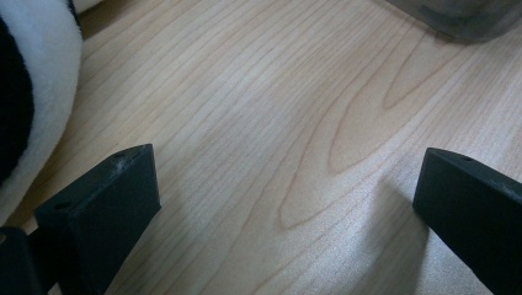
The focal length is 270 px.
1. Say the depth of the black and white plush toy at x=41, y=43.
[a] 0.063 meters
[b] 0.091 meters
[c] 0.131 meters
a
